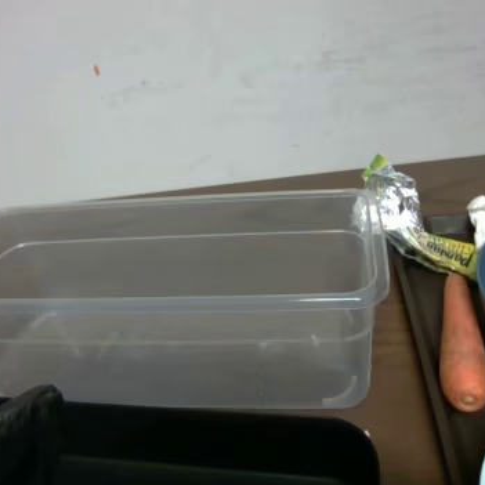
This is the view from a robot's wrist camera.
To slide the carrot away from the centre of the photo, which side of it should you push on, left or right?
left
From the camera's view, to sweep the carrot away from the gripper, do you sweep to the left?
no
